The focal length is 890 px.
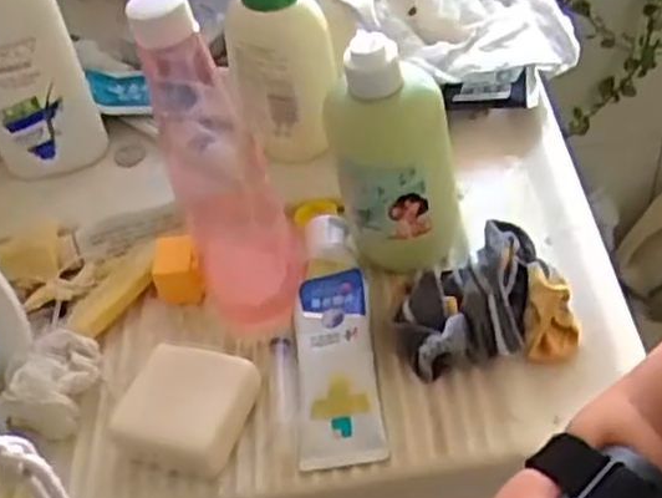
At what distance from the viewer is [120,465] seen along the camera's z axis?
0.509 metres

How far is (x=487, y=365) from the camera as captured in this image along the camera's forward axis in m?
0.505

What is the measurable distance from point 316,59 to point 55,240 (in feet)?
0.707

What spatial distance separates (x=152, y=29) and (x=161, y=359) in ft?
0.640

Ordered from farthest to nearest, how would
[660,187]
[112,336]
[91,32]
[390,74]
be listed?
[660,187] → [91,32] → [112,336] → [390,74]

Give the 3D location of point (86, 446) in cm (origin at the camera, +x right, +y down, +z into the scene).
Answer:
(-14.5, 11.7, 53.5)

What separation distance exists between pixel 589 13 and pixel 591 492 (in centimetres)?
113.5

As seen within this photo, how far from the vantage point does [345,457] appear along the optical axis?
0.486m

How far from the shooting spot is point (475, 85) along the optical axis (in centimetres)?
63.7

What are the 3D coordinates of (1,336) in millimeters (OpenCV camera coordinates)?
(-193, 52, 532)

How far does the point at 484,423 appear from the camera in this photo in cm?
48.4

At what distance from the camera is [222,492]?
484mm

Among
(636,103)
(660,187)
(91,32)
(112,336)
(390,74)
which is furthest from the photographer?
(660,187)

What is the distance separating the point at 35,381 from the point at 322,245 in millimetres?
193

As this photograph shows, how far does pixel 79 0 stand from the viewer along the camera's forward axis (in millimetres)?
829

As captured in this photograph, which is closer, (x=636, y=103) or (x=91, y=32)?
(x=91, y=32)

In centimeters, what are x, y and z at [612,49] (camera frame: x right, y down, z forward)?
(44.2, -31.3, 138.0)

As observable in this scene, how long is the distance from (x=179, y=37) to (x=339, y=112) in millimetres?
99

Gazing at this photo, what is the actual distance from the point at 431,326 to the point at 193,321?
0.158 meters

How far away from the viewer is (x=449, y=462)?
1.565 feet

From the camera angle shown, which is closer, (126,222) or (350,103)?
(350,103)

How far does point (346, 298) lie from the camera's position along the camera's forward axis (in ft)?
1.783

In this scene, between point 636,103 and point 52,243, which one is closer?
point 52,243
